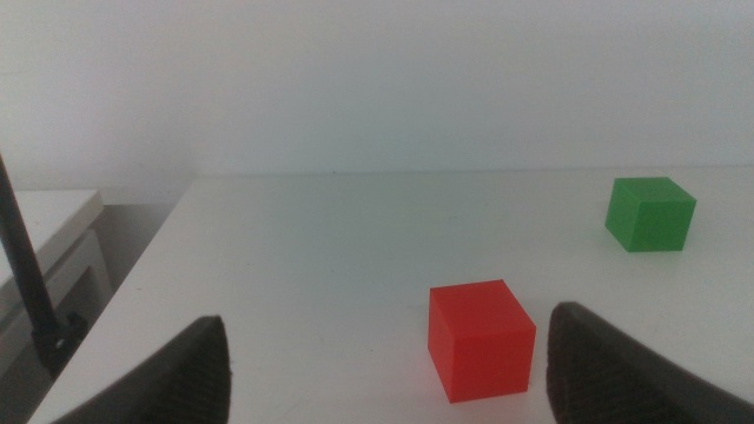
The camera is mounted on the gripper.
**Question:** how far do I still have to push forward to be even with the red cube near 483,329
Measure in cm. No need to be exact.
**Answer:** 17 centimeters.

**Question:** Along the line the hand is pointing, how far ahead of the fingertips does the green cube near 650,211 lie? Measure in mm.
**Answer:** 334 millimeters.

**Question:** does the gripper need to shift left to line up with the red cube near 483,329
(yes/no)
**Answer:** No.

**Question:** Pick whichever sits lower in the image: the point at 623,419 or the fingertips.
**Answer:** The point at 623,419.

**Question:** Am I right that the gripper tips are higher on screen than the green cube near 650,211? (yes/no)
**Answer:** No.

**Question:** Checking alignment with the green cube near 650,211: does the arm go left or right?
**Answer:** Right.

